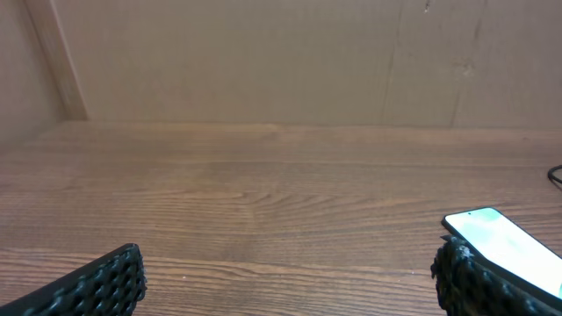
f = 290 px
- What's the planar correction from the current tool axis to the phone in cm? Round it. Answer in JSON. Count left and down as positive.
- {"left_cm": -25, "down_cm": 15}
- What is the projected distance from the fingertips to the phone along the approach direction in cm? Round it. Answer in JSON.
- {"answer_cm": 15}
